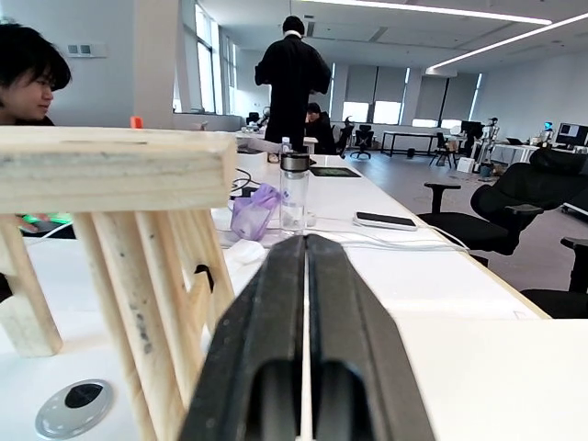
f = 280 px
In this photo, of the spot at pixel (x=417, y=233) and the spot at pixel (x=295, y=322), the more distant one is the spot at pixel (x=417, y=233).
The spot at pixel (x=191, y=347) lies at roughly 15 centimetres from the camera.
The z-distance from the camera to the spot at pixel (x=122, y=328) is 14 centimetres.
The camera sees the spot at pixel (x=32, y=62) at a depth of 79 centimetres.
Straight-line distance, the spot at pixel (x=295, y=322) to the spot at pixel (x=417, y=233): 73 centimetres.
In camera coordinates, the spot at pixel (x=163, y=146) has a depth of 10 centimetres.
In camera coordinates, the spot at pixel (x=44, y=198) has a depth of 10 centimetres.
